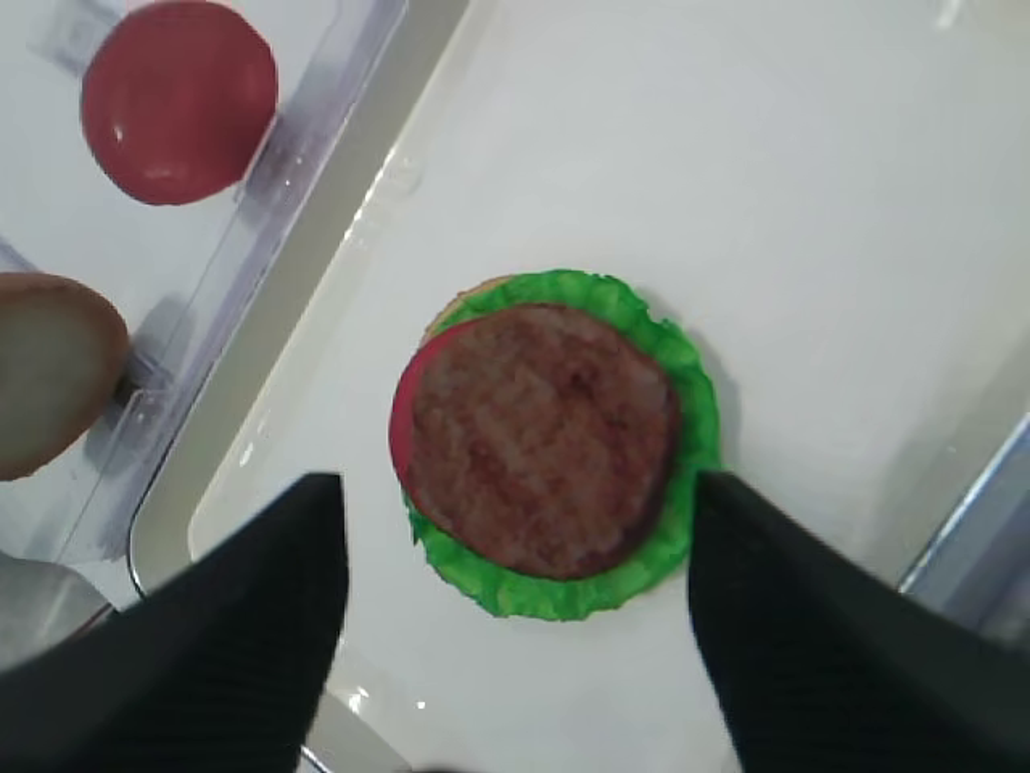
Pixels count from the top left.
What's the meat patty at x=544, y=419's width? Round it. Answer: 9 centimeters
